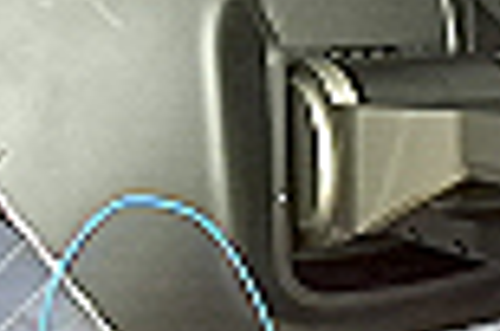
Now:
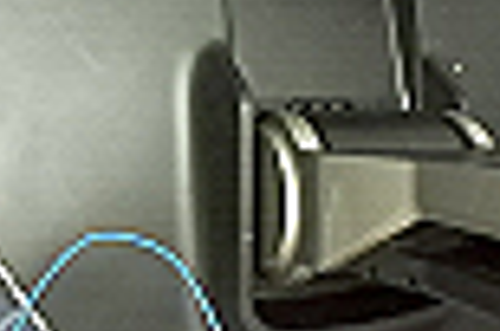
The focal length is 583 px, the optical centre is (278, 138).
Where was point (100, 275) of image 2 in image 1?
[131, 240]
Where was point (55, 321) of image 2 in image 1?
[87, 287]
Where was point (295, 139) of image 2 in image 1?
[328, 92]
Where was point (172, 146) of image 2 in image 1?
[199, 103]
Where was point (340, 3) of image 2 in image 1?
out of view
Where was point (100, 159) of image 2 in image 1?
[125, 120]
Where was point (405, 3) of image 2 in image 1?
out of view
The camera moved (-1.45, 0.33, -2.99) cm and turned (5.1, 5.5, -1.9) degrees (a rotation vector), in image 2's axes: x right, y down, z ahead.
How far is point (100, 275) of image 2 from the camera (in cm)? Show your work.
Same point in image 1: (131, 240)
Lens distortion: small
Corrected for the turn = (131, 240) rotated by (-5.1, -5.5, 1.9) degrees = (62, 292)
Disparity in x = 62 - 100 = -38 px
Pixels from centre = 62 - 278 = -216 px
Depth = (focal length · move right - pixels from centre · move ahead) / disparity = (583 · (-1.45) - (-216) · (-2.99)) / (-38) = (-845.35 - 645.84) / (-38) = -1491.19 / (-38) = 39.2 cm
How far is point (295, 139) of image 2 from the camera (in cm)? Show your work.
Same point in image 1: (328, 92)
Lens distortion: small
Corrected for the turn = (328, 92) rotated by (-5.1, -5.5, 1.9) degrees = (272, 145)
Disparity in x = 272 - 295 = -23 px
Pixels from centre = 272 - 278 = -6 px
Depth = (focal length · move right - pixels from centre · move ahead) / disparity = (583 · (-1.45) - (-6) · (-2.99)) / (-23) = (-845.35 - 17.94) / (-23) = -863.29 / (-23) = 37.5 cm
